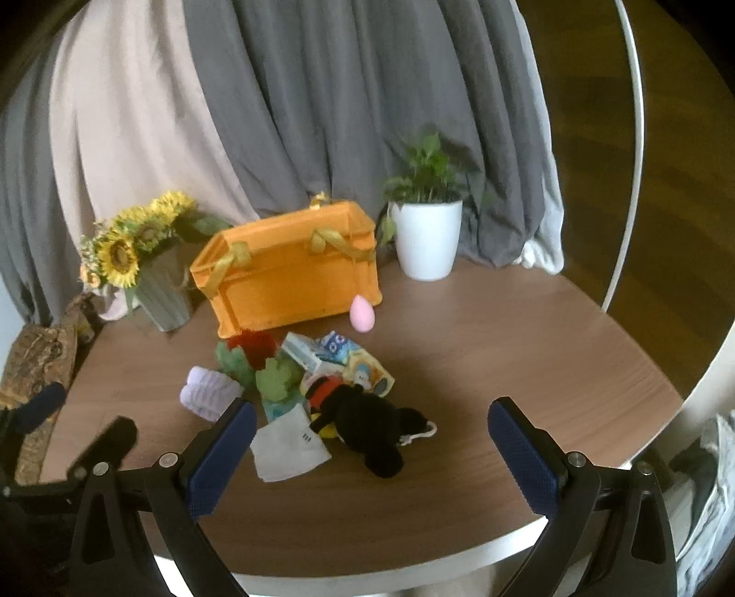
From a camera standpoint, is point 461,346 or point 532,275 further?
point 532,275

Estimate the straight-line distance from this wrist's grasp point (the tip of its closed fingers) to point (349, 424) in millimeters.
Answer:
146

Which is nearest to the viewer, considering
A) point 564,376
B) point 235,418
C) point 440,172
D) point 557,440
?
point 235,418

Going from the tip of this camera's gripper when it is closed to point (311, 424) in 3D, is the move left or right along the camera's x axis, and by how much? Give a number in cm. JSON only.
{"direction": "left", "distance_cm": 6.3}

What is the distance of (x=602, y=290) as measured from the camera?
16.08 inches

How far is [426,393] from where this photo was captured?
33.1 cm

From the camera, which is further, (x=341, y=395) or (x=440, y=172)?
(x=440, y=172)

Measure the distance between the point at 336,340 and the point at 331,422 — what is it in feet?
0.431

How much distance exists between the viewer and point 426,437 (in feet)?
0.923

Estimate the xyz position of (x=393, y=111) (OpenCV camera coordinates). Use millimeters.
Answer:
(46, -429, 481)

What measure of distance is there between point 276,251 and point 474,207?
0.438 metres

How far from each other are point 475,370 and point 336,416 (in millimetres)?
191

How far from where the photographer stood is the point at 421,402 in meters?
0.321

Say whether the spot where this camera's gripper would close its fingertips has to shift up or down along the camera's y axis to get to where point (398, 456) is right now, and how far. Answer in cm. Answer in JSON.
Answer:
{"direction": "down", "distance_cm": 9.3}

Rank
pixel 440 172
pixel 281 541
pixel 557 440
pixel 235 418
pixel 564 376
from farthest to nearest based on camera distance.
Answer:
pixel 440 172
pixel 564 376
pixel 557 440
pixel 281 541
pixel 235 418

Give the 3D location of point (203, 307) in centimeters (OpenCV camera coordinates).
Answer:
(-37.4, -1.9, 54.8)

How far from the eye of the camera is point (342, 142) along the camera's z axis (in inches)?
18.21

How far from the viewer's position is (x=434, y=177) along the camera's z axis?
425mm

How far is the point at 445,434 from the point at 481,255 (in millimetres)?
430

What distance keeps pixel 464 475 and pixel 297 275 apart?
34.9 cm

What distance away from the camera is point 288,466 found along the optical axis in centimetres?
25.9

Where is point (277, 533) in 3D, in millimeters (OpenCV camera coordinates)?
(-91, 208, 201)

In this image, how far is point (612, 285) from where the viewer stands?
1.239ft

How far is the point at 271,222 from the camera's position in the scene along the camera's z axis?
20.19 inches

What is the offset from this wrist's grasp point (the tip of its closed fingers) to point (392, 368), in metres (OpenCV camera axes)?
(0.025, 0.032, 0.241)

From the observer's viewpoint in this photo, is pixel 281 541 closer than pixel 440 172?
Yes

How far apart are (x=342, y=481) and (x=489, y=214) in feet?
1.832
